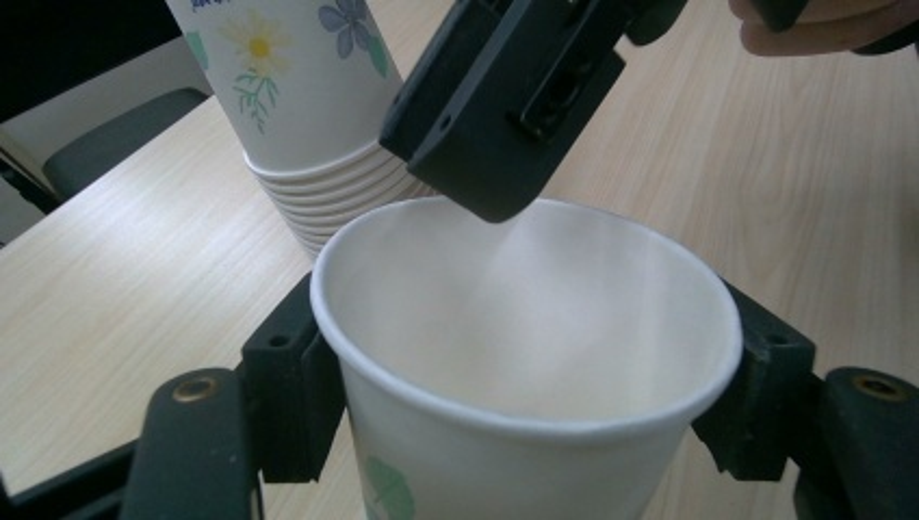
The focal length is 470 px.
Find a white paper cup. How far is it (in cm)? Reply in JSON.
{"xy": [532, 334], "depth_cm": 9.9}
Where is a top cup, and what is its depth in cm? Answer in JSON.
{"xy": [291, 55], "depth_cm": 14.3}
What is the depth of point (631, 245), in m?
0.089
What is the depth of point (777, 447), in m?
0.069
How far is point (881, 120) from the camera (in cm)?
26.3
